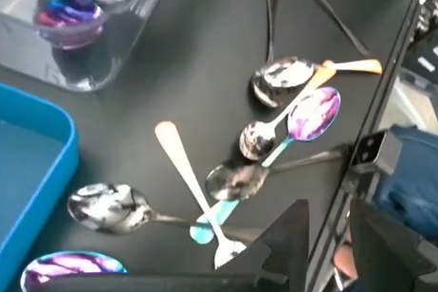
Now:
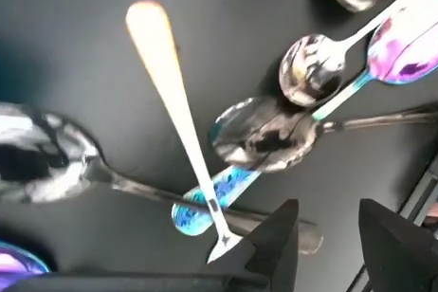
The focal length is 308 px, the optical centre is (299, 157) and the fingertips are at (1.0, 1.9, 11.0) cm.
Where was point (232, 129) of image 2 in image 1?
[217, 180]
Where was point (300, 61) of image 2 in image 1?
[249, 136]
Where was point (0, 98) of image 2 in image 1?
[91, 180]
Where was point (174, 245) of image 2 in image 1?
[193, 250]
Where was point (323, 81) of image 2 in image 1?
[264, 145]
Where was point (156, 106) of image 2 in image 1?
[174, 173]
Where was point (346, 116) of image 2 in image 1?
[283, 162]
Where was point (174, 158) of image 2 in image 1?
[188, 200]
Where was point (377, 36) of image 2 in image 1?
[291, 116]
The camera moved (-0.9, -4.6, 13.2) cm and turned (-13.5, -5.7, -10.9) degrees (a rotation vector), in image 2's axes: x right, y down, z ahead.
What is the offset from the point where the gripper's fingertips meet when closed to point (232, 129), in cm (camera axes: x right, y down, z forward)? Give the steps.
Same point in image 1: (217, 180)
Lens distortion: small
With the camera's turn undone = (217, 180) rotated by (13.5, 5.7, 10.9) degrees = (252, 95)
Parallax in y = 95 - 129 = -34 px
Pixels from centre = 95 - 157 = -62 px
Depth = (focal length * move down - pixels from centre * move ahead) / parallax = (308 * (-4.6) - (-62) * 13.2) / (-34) = (-1416.8 - (-818.4)) / (-34) = -598.4 / (-34) = 17.6 cm
Right of the camera = (x - centre x) * depth / focal length = (232 - 299) * 17.6 / 308 = -3.8 cm
Down from the camera = (y - centre y) * depth / focal length = (129 - 157) * 17.6 / 308 = -1.6 cm
From the fingertips = (right, down, depth) - fingertips = (-3.8, -1.6, 17.6) - (1.0, 1.9, 11.0) = (-4.8, -3.5, 6.6) cm
Between the fingers? no
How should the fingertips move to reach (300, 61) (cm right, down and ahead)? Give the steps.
Same point in image 1: (249, 136)
Lens distortion: small
With the camera's turn undone = (249, 136) rotated by (13.5, 5.7, 10.9) degrees = (290, 55)
Parallax in x = 290 - 300 = -10 px
Pixels from centre = 290 - 299 = -9 px
Depth = (focal length * move right - pixels from centre * move ahead) / parallax = (308 * (-0.9) - (-9) * 13.2) / (-10) = (-277.2 - (-118.8)) / (-10) = -158.4 / (-10) = 15.8 cm
Right of the camera = (x - centre x) * depth / focal length = (300 - 299) * 15.8 / 308 = 0.1 cm
Down from the camera = (y - centre y) * depth / focal length = (61 - 157) * 15.8 / 308 = -4.9 cm
From the fingertips = (right, down, depth) - fingertips = (0.1, -4.9, 15.8) - (1.0, 1.9, 11.0) = (-0.9, -6.8, 4.8) cm
Between the fingers? no
